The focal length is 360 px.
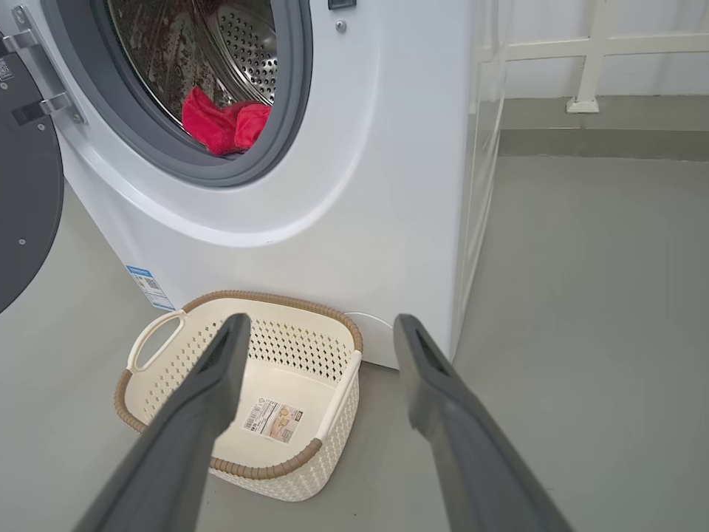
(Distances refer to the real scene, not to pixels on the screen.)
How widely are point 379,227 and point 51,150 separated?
419 mm

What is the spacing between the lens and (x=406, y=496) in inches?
15.95

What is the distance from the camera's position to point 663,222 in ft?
2.256

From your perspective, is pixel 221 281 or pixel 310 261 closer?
pixel 310 261

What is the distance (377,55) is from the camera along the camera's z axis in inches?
10.41

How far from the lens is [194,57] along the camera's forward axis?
548mm

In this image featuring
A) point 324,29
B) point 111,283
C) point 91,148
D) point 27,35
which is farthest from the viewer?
point 111,283

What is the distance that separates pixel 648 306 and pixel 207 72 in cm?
75.2

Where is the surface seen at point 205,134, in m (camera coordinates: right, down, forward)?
(-0.190, -0.167, 0.441)

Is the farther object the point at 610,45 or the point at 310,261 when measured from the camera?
the point at 610,45

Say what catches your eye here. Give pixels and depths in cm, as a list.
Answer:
- basket (272,302): 49.2 cm
- white railing (590,71): 85.5 cm
- white washing machine (369,185): 33.0 cm

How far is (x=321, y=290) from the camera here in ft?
1.492

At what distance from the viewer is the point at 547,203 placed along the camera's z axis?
77.8cm

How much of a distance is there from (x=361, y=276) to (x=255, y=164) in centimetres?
16.9

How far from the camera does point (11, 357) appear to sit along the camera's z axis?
657 millimetres

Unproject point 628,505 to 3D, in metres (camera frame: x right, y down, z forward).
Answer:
(0.269, 0.236, 0.379)

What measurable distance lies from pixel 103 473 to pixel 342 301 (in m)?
0.406

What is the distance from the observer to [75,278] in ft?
2.745
